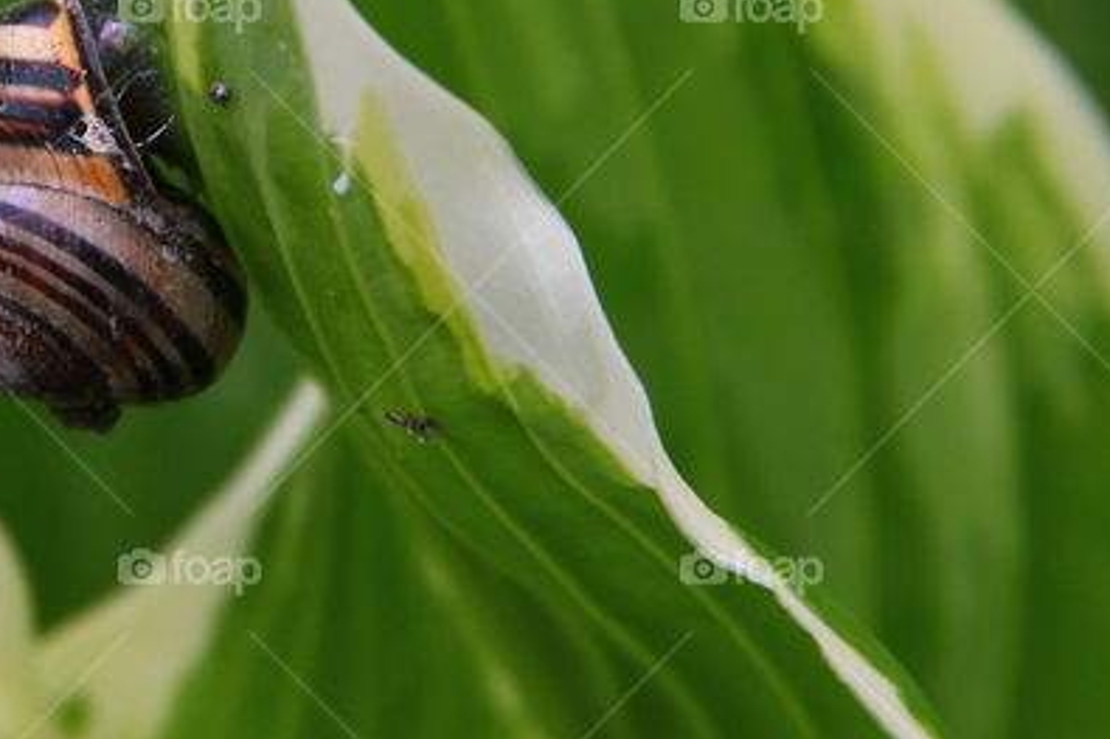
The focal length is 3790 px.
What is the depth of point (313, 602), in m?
0.193
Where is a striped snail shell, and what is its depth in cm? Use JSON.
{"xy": [60, 217], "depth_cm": 17.8}
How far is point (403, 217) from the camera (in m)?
0.162
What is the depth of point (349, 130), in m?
0.161
